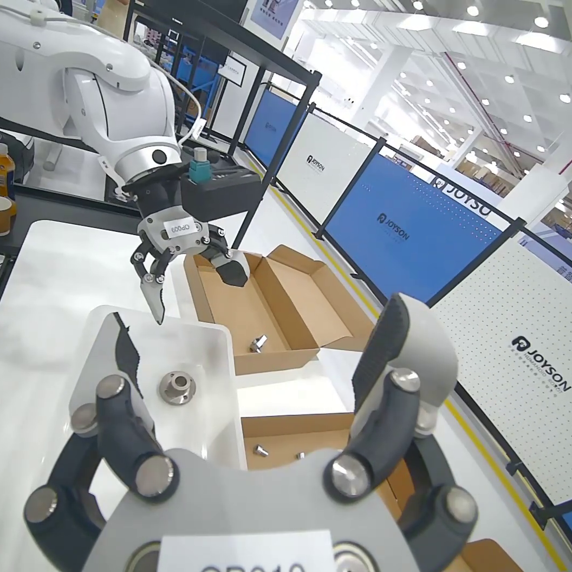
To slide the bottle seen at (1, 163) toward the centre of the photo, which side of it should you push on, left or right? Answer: left
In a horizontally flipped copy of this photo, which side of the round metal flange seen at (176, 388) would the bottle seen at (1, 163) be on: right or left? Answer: right
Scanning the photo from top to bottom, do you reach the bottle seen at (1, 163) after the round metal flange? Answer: no
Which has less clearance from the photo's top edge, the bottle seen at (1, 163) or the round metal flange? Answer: the bottle
